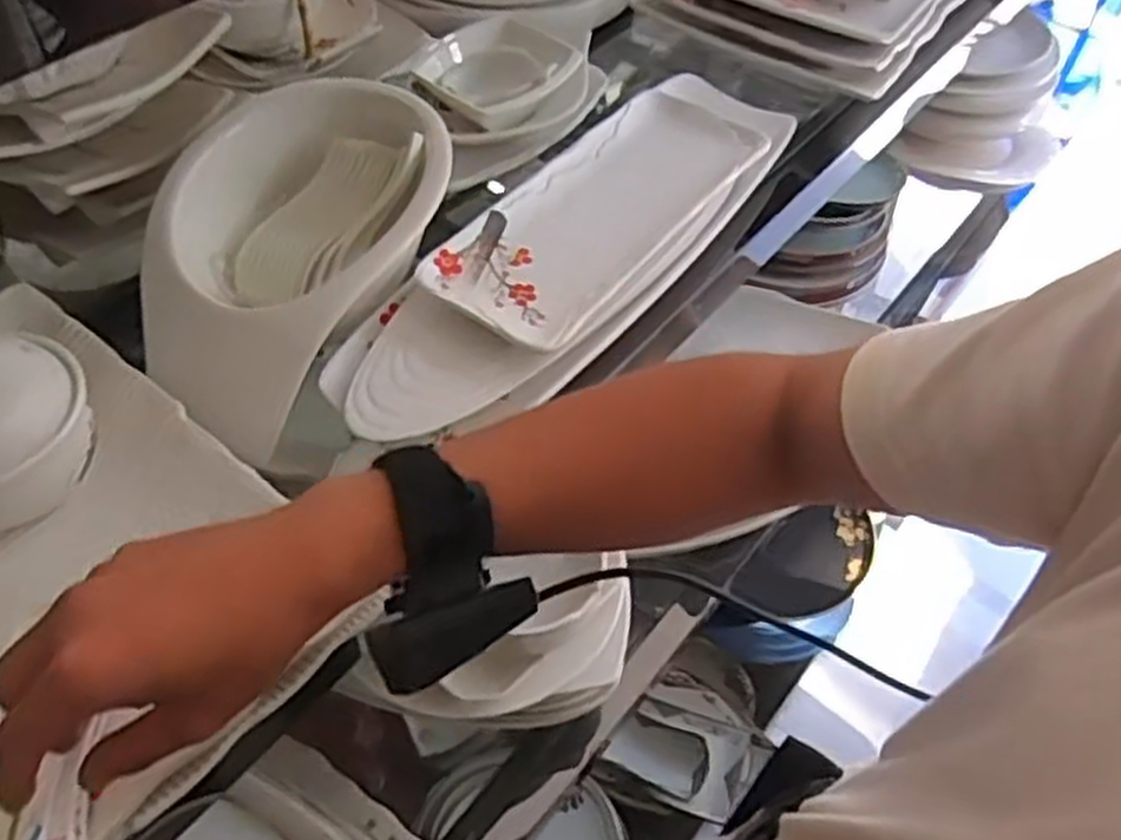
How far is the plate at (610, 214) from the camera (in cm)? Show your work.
Edge pixels: (473, 320), (734, 117)
True size ≈ 24.6 cm
Apparent size = √((734 − 473)² + (320 − 117)²) = 331 px
Focal length ≈ 920 px
Distance = focal length × true size / apparent size = 920 × 24.6 / 331 = 68.4 cm
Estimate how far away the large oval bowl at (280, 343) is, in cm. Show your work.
Edge pixels: (389, 85), (245, 463)
True size ≈ 27.8 cm
Apparent size = √((389 − 245)² + (463 − 85)²) = 404 px
Distance = focal length × true size / apparent size = 920 × 27.8 / 404 = 63.3 cm
